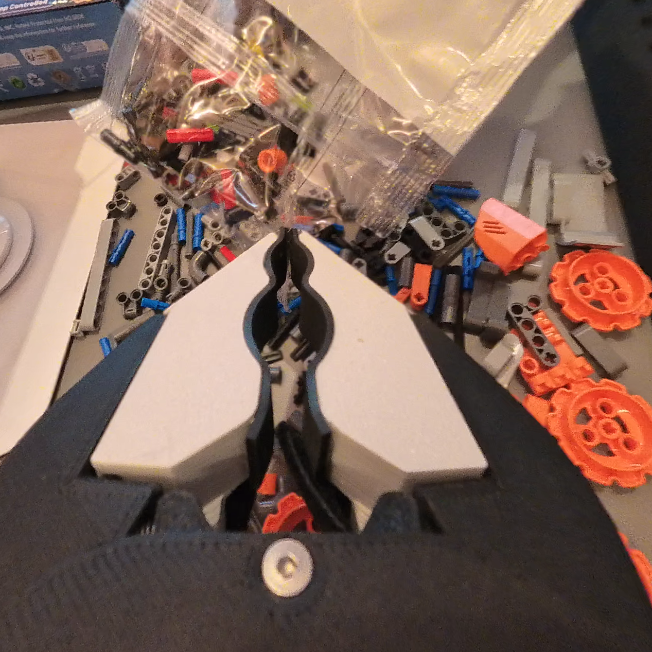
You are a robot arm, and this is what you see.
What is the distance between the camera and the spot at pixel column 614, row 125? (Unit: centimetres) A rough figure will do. 23
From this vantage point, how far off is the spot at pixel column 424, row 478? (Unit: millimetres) 68
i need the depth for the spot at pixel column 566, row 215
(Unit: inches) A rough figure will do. 8
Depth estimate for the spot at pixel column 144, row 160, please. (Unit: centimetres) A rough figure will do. 14
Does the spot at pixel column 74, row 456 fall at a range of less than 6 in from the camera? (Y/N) Y
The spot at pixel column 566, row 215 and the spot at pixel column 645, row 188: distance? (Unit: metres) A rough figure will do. 0.04
